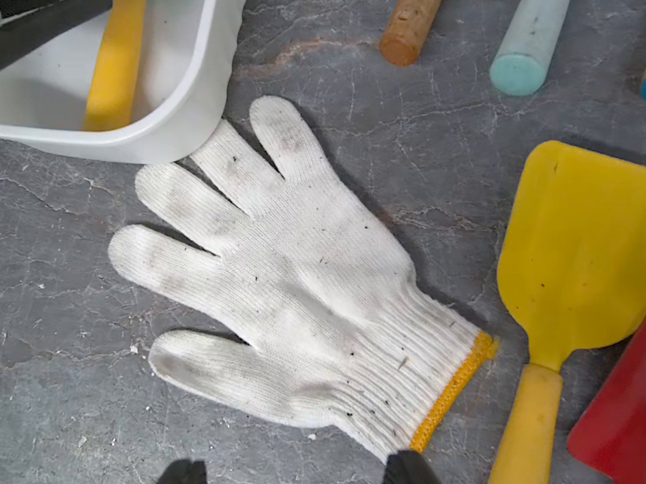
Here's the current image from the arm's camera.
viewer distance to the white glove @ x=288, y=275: 0.251 m
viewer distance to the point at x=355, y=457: 0.239 m
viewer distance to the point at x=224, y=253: 0.258 m
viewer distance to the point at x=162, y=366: 0.243 m
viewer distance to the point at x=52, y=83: 0.295 m
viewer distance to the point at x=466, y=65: 0.271 m
